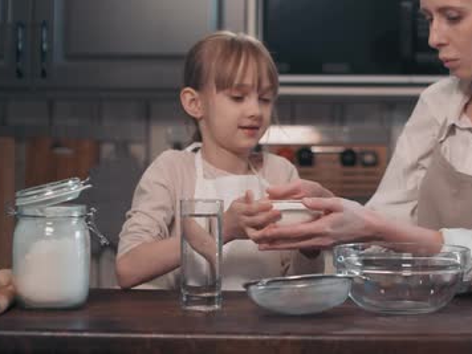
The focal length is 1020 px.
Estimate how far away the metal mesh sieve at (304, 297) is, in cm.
125.6
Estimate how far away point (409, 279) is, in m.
1.299
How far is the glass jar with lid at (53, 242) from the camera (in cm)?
132.2
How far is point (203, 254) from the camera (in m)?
1.305
